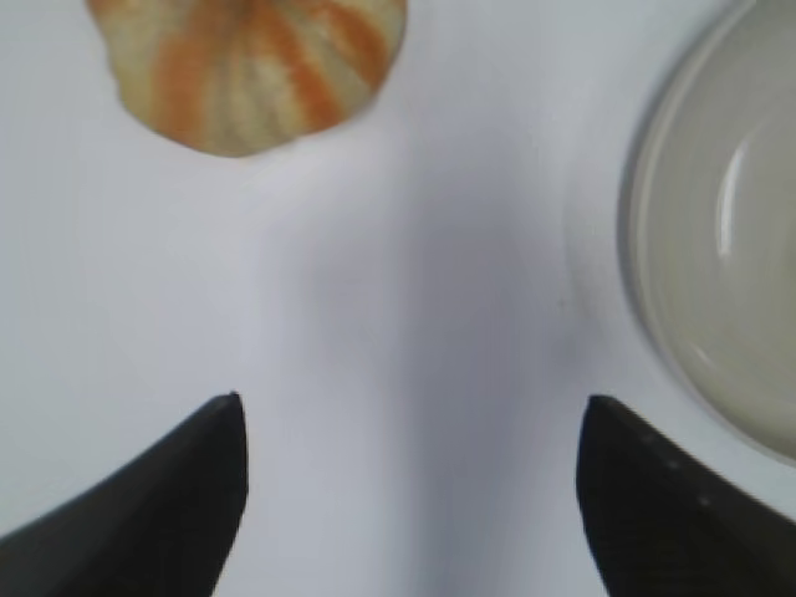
- what's the in-plane offset to the wide beige plate at column 714, row 189 from the tool tip's line
- 0.121 m to the right and 0.018 m up should do it.
- Along the gripper's forward direction, how far do the fingertips have left to the wide beige plate at column 714, row 189?
- About 0.138 m, forward only.
